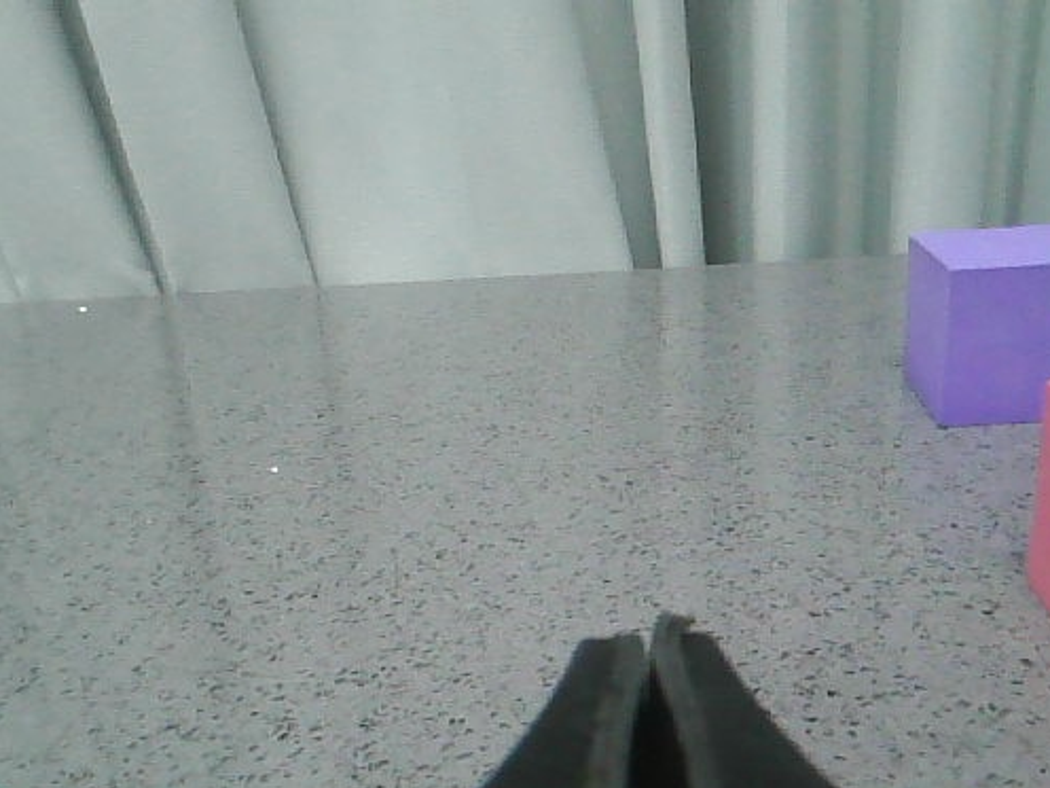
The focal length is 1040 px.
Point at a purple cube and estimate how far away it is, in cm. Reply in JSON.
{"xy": [1012, 308], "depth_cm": 36.4}
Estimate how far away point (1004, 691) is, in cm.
24.3
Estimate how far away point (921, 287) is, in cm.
40.2
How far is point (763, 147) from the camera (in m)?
0.62
